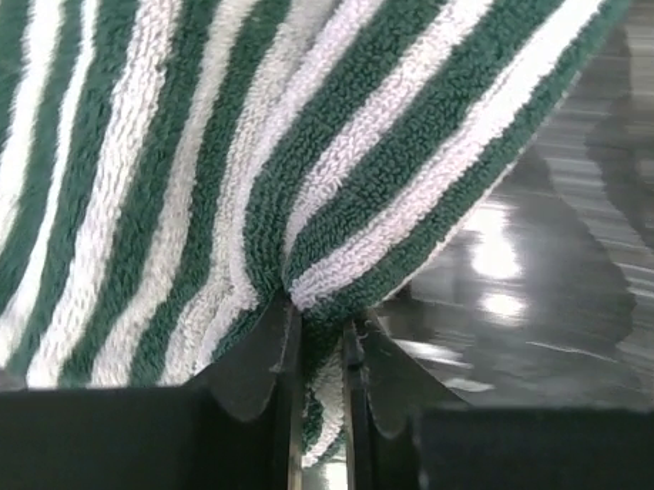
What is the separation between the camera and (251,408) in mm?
71

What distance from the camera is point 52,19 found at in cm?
13.7

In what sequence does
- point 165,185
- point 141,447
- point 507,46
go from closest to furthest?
point 141,447
point 507,46
point 165,185

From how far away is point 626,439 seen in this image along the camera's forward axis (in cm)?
3.2

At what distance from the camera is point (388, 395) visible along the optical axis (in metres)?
0.080

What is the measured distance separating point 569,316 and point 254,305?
0.291 feet

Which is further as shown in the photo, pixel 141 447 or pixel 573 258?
pixel 573 258

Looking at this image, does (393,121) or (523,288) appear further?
(523,288)

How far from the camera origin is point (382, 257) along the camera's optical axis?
0.121 meters

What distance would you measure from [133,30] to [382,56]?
58 mm

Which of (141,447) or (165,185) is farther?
(165,185)

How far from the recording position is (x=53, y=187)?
146 mm

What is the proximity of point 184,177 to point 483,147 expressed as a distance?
7.3 centimetres

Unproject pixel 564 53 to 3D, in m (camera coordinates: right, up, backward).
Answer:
(0.048, 0.039, -0.111)

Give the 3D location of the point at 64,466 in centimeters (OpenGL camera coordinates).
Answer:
(-1.5, -1.2, -3.1)

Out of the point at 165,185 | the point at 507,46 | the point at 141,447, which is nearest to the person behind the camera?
the point at 141,447

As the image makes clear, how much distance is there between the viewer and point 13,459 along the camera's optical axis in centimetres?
3.2

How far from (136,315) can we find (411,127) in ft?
0.304

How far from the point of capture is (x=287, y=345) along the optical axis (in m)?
0.103

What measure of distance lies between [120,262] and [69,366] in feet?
0.129

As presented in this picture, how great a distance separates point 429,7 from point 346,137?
31 millimetres

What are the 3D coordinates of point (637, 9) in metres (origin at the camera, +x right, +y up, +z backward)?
(0.074, 0.056, -0.128)

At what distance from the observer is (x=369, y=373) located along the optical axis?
0.088 m
